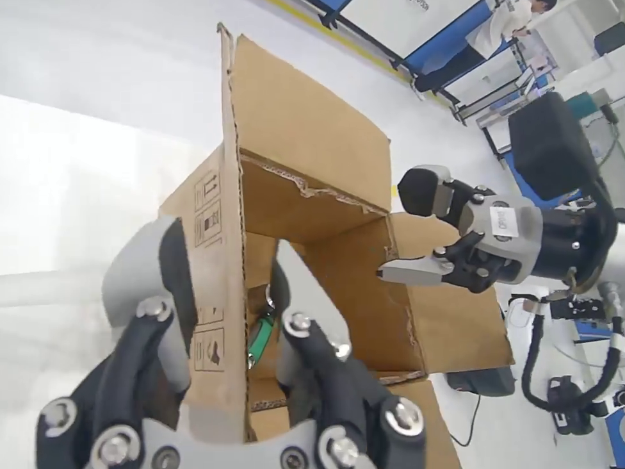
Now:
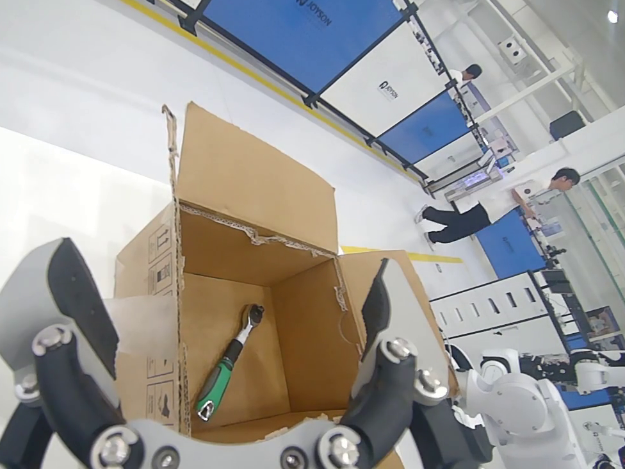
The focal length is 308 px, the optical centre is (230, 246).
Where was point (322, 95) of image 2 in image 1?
[342, 11]
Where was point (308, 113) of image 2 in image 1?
[326, 34]
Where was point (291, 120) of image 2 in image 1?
[307, 45]
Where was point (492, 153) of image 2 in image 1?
[531, 72]
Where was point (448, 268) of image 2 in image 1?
hidden
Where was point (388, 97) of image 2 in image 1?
[418, 10]
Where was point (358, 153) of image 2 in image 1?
[383, 78]
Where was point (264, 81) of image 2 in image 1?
[277, 0]
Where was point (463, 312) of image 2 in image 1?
hidden
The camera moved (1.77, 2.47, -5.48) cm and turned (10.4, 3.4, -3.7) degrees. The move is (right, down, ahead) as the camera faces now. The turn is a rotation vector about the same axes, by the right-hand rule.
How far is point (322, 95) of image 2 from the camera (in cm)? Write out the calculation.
Same point in image 1: (342, 11)
Lens distortion: too large to triangulate
Depth ~ 303.3 cm
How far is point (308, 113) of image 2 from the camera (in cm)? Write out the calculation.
Same point in image 1: (326, 34)
Lens distortion: too large to triangulate
Depth ~ 300.6 cm
